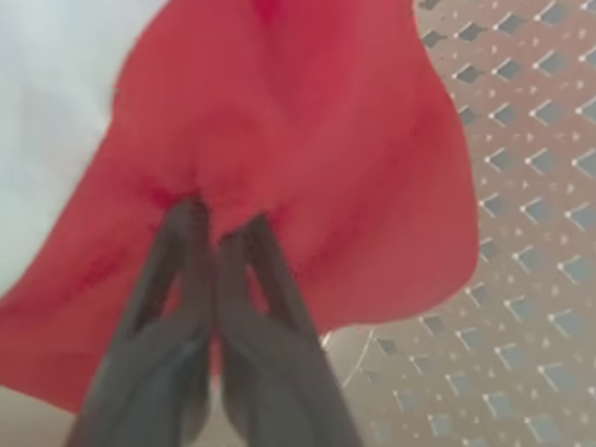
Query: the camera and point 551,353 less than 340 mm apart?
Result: yes
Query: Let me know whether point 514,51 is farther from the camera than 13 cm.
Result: yes
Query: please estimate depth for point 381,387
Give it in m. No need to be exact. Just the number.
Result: 0.26
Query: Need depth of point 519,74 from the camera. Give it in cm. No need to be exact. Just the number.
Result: 22
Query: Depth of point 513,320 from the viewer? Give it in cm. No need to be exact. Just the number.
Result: 22
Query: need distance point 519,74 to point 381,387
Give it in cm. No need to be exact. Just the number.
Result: 11
